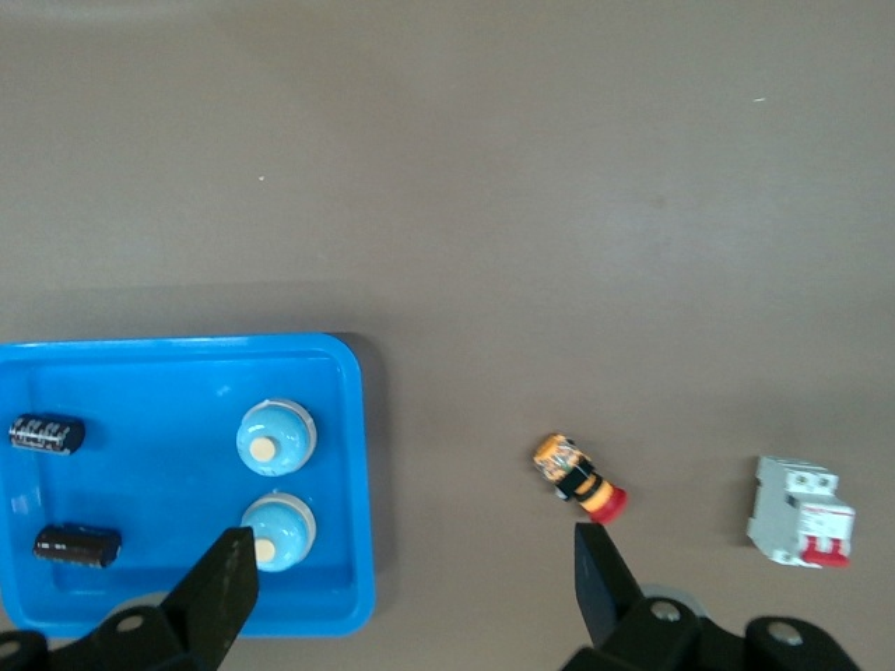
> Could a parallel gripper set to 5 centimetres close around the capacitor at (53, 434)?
yep
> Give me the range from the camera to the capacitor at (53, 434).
around 45.4 centimetres
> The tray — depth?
around 48.0 centimetres
